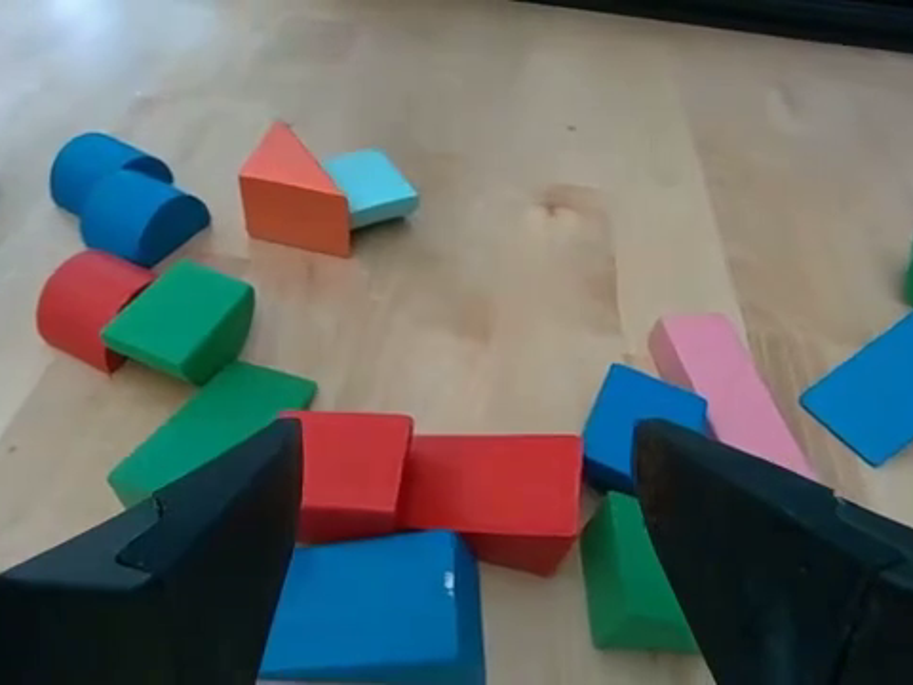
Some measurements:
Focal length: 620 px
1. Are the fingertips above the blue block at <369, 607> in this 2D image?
Yes.
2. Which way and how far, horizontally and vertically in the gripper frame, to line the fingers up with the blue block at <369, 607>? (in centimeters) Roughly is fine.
Left by 2cm / down by 5cm.
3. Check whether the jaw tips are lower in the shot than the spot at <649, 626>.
No.
